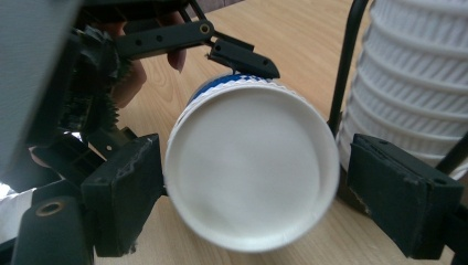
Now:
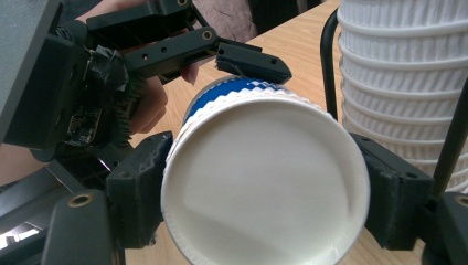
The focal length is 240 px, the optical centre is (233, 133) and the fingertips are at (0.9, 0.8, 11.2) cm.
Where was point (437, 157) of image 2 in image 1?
[444, 152]
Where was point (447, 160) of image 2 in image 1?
[457, 156]
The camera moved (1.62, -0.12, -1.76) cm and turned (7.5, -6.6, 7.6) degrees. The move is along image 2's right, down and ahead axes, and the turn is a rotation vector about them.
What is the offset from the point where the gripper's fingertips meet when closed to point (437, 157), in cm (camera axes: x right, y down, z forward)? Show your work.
In image 1: (444, 152)
Lens distortion: small
Without the rotation = (444, 152) rotated by (-7.5, 6.6, -7.6) degrees = (505, 154)
Shift in x = 505 − 437 = 68 px
Pixels from centre = 505 − 233 = 272 px
Depth = (focal length × move right − pixels from centre × move ahead) / shift = (240 × 1.62 − 272 × (-1.76)) / 68 = (388.8 − (-478.72)) / 68 = 867.52 / 68 = 12.8 cm
Right of the camera = (x − centre x) × depth / focal length = (437 − 233) × 12.8 / 240 = 10.9 cm
Down from the camera = (y − centre y) × depth / focal length = (157 − 133) × 12.8 / 240 = 1.3 cm
From the fingertips = (right, down, depth) − fingertips = (10.9, 1.3, 12.8) − (0.9, 0.8, 11.2) = (10.0, 0.5, 1.6) cm
Would the fingertips close on that exact spot? no
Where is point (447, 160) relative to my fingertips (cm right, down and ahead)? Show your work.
In image 1: (457, 156)
Lens distortion: small
Without the rotation = (457, 156) rotated by (-7.5, 6.6, -7.6) degrees = (523, 157)
Shift in x = 523 − 447 = 76 px
Pixels from centre = 523 − 233 = 290 px
Depth = (focal length × move right − pixels from centre × move ahead) / shift = (240 × 1.62 − 290 × (-1.76)) / 76 = (388.8 − (-510.4)) / 76 = 899.2 / 76 = 11.8 cm
Right of the camera = (x − centre x) × depth / focal length = (447 − 233) × 11.8 / 240 = 10.5 cm
Down from the camera = (y − centre y) × depth / focal length = (160 − 133) × 11.8 / 240 = 1.3 cm
From the fingertips = (right, down, depth) − fingertips = (10.5, 1.3, 11.8) − (0.9, 0.8, 11.2) = (9.6, 0.5, 0.6) cm
Would the fingertips close on that exact spot? no
